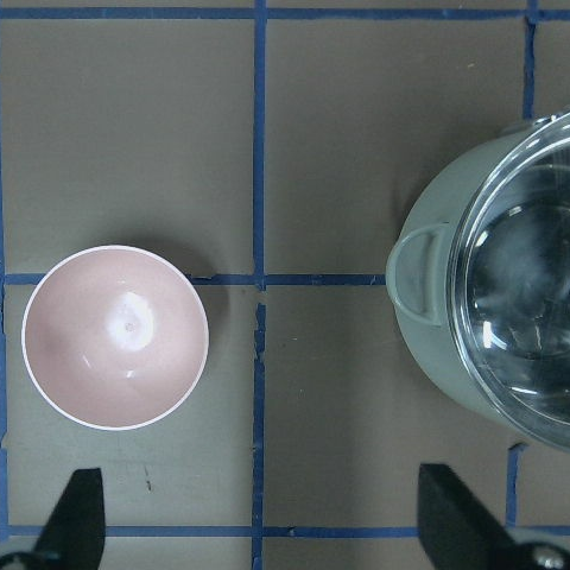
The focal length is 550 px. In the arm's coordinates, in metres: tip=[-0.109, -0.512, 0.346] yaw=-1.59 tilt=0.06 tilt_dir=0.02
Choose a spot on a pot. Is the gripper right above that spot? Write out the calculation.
Pot: at (425, 309)
Going straight down, the gripper lands at: (229, 332)
Offset right in the picture ≈ 0.142 m
Offset up in the picture ≈ 0.029 m
Picture right, in the arm's axes = (cos(yaw), sin(yaw)) = (cos(-1.59), sin(-1.59)) = (-0.019, -1.000)
Picture up, in the arm's axes = (-sin(yaw), cos(yaw)) = (1.000, -0.019)
Move = offset right × picture right + offset up × picture up = 0.142 × (-0.019, -1.000) + 0.029 × (1.000, -0.019) = (0.026, -0.143) m
Target = tip + move = (-0.109, -0.512) + (0.026, -0.143) = (-0.083, -0.655) m
Distance to move = √(0.026² + (-0.143)²) = 0.145 m
Lined up (within 0.02 m)? 0.145 ≥ 0.02, so no
